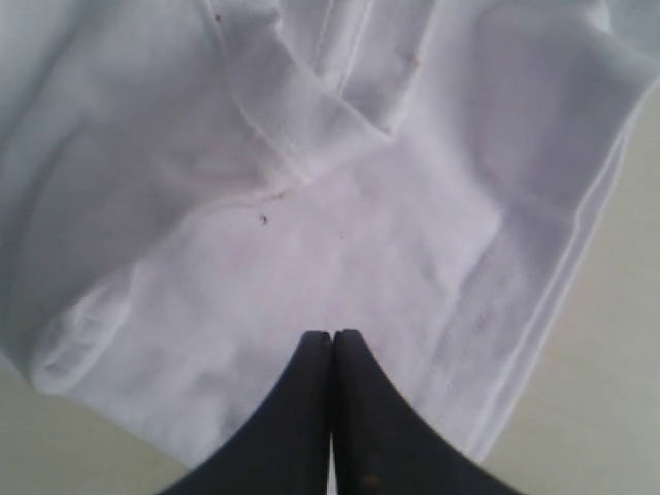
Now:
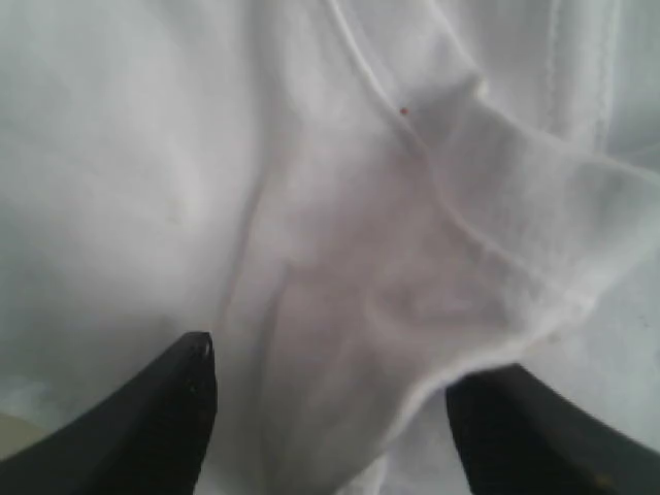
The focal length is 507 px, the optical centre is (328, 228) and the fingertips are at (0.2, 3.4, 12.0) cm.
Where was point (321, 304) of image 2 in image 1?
[107, 153]
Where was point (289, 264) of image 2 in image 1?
[84, 117]
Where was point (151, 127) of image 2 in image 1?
out of view
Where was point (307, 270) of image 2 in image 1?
[100, 125]
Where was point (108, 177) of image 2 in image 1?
out of view
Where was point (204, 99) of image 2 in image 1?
out of view
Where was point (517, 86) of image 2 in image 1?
[300, 31]
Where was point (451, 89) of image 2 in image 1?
[256, 15]
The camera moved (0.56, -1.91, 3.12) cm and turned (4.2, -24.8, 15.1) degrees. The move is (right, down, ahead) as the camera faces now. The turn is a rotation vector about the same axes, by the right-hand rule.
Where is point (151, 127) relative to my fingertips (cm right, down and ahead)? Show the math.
Match in image 1: out of view, so can't triangulate
Depth by eye ≈ 14.3 cm
Right of the camera = (x − centre x) × depth ÷ focal length = (151 − 328) × 14.3 ÷ 507 = -5.0 cm
Down from the camera = (y − centre y) × depth ÷ focal length = (127 − 228) × 14.3 ÷ 507 = -2.8 cm
Offset = (right, down, depth) − fingertips = (-5.0, -2.8, 14.3) − (0.2, 3.4, 12.0) = (-5.2, -6.2, 2.3) cm
If I closed now, would that point be between the fingertips? no
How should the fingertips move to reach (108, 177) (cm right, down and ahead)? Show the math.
Match in image 1: out of view, so can't triangulate
Depth by eye ≈ 14.8 cm
Right of the camera = (x − centre x) × depth ÷ focal length = (108 − 328) × 14.8 ÷ 507 = -6.4 cm
Down from the camera = (y − centre y) × depth ÷ focal length = (177 − 228) × 14.8 ÷ 507 = -1.5 cm
Offset = (right, down, depth) − fingertips = (-6.4, -1.5, 14.8) − (0.2, 3.4, 12.0) = (-6.6, -4.9, 2.8) cm
If I closed now, would that point be between the fingertips? no
